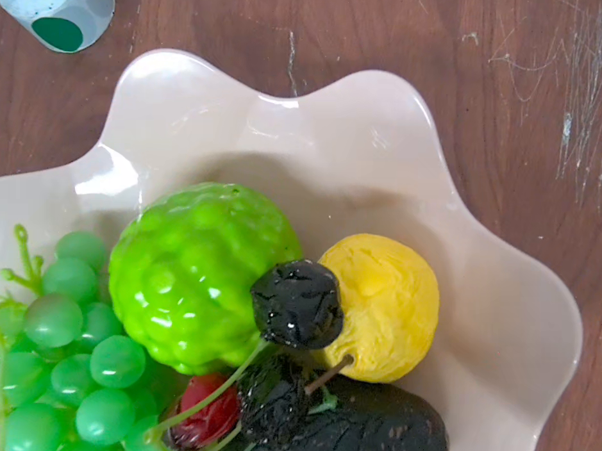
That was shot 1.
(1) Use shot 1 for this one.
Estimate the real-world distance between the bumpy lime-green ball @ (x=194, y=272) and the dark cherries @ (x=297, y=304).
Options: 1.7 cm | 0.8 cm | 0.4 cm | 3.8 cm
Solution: 3.8 cm
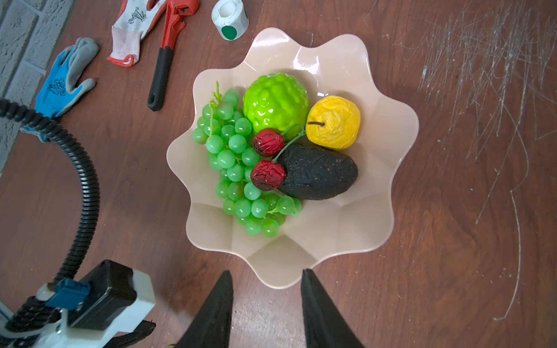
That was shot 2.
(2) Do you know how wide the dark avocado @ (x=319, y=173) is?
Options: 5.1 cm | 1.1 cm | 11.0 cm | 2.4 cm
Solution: 5.1 cm
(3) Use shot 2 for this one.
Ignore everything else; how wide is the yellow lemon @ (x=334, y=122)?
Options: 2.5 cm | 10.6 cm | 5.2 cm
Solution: 5.2 cm
